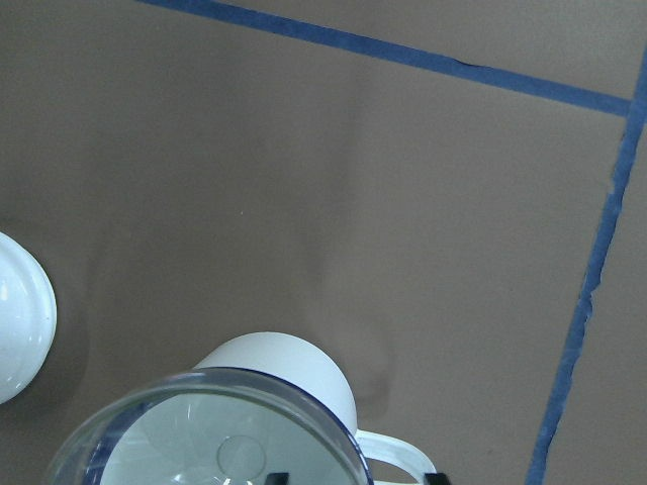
(1) Please compute the straight-line distance between the spot at column 14, row 159 and the spot at column 468, row 246. Report lengths in mm.
Solution: 263
(2) how far between the spot at column 515, row 157 and the spot at column 116, row 137
Report lengths in mm.
Solution: 223
(3) Which is nearer in depth, the spot at column 300, row 402 or the spot at column 622, row 447?
Solution: spot at column 300, row 402
(4) Compute the depth of the spot at column 515, row 157 in camera coordinates. Report lengths in mm.
Solution: 256
(5) Determine whether the spot at column 116, row 137 is positioned at a distance of less than 600mm from the camera. True or false?
Solution: true
(6) What's the range from the camera to the spot at column 588, row 368? Report lengths in mm.
Solution: 258
